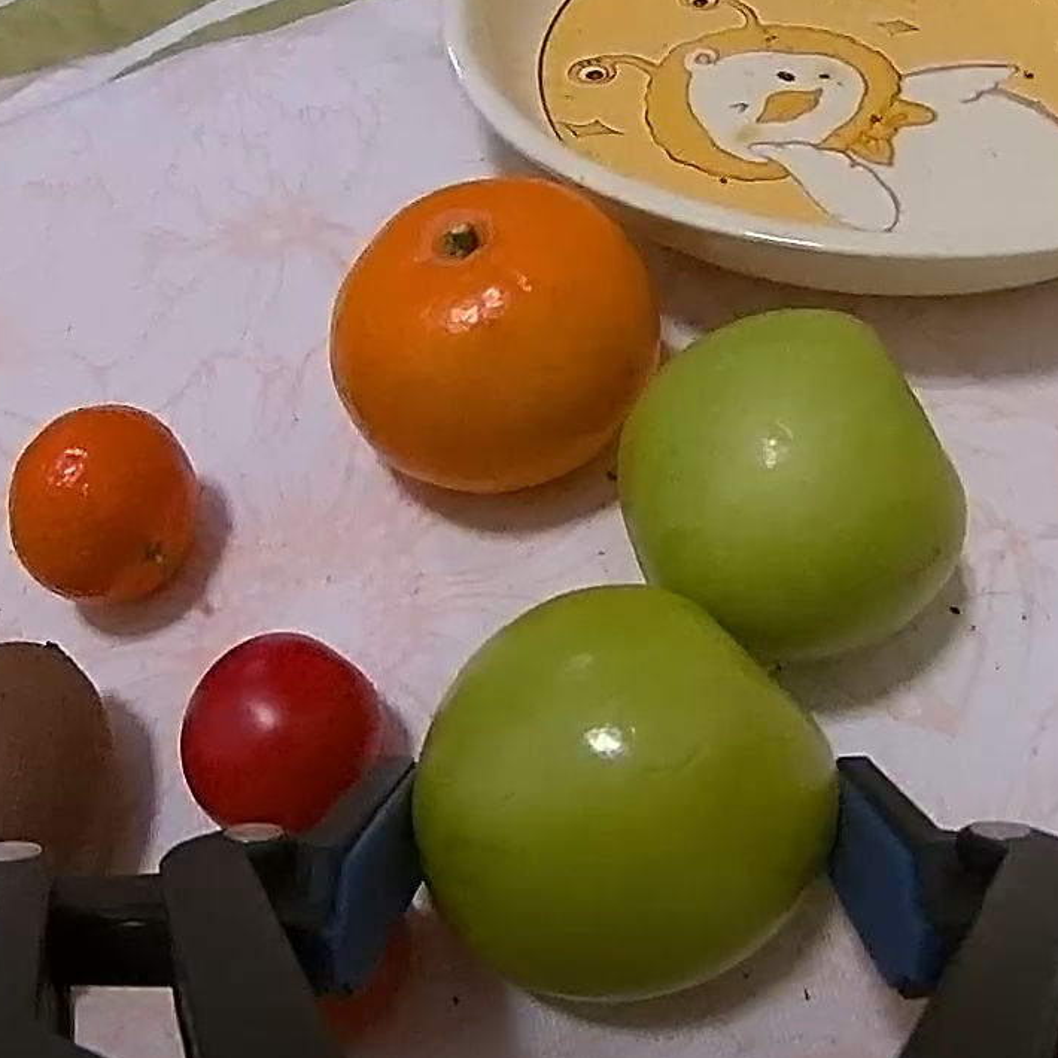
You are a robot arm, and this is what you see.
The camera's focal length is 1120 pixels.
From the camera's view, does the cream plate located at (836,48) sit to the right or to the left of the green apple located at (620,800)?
right
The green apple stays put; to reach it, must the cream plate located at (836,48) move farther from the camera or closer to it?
closer
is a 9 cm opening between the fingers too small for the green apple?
no
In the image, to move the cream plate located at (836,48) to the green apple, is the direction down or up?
down
